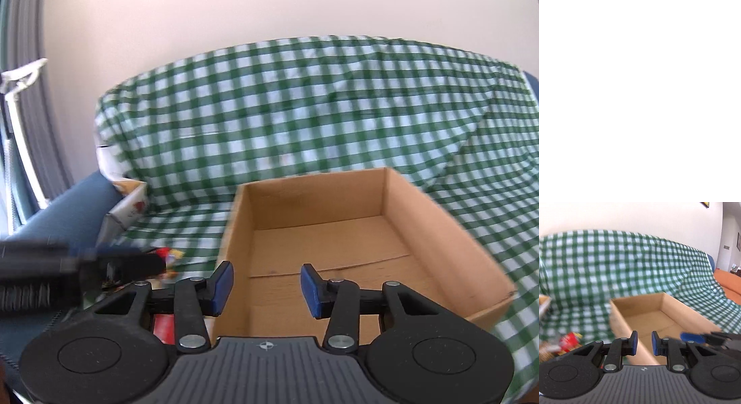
Question: Check whether the distance from the camera to the spot at pixel (664, 221) exceeds 40 centimeters.
1: Yes 2: No
Answer: 1

Question: am i right that the spot at pixel (666, 242) is further from camera than the spot at pixel (718, 322)
1: Yes 2: No
Answer: 1

Question: Let me know whether the green-and-white checked cloth near (617, 271) is farther from the camera than 100 centimeters.
1: Yes 2: No
Answer: 2

Question: The spot at pixel (585, 258) or the spot at pixel (723, 235), which one's closer?
1: the spot at pixel (723, 235) 2: the spot at pixel (585, 258)
Answer: 2

Question: Need depth of the spot at pixel (706, 374) from the camera.
1: 5 centimeters 2: 7 centimeters
Answer: 1

Question: what is distance of the spot at pixel (664, 369) to the camera
1: 6 centimeters 2: 3 centimeters
Answer: 1

